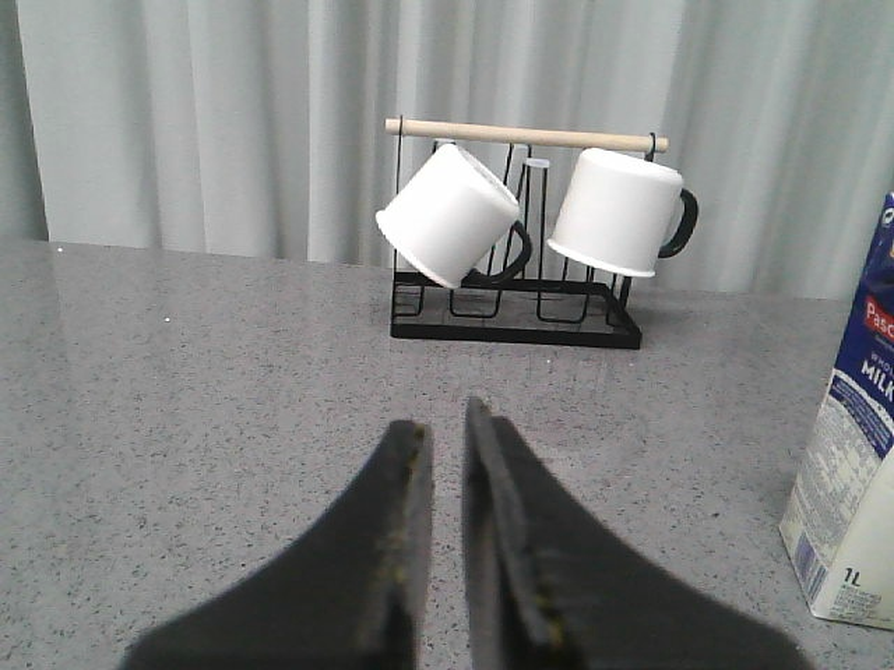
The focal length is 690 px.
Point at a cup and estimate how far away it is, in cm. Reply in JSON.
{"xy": [619, 203], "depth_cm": 53.7}
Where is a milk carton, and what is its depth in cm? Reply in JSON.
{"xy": [836, 526], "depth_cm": 34.6}
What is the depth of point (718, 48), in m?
0.692
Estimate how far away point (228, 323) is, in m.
0.612
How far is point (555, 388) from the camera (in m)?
0.549
